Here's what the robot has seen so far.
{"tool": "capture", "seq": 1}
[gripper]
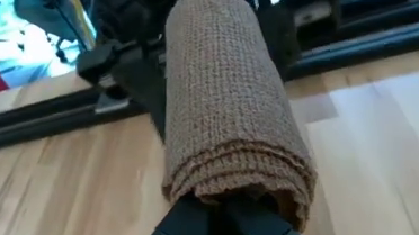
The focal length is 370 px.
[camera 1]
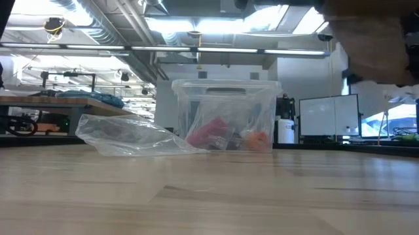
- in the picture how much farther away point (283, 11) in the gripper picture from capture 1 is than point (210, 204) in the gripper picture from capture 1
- 6.1 in
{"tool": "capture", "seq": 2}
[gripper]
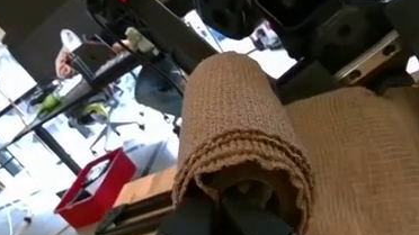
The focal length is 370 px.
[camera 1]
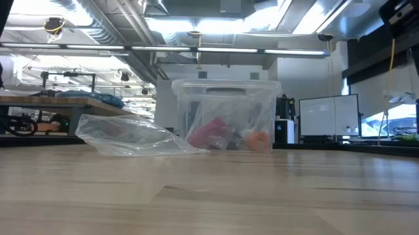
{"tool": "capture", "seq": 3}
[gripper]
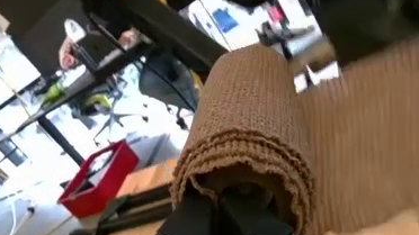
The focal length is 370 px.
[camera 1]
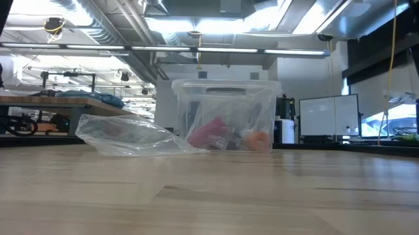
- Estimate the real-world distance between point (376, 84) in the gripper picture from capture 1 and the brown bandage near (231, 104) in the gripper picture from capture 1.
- 13.0 in
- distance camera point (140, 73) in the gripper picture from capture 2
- 99.8 in
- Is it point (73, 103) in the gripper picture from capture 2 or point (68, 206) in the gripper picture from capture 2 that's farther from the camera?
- point (68, 206) in the gripper picture from capture 2
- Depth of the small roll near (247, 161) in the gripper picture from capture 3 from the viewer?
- 3.8 in
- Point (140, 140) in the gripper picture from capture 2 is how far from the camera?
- 128.2 in
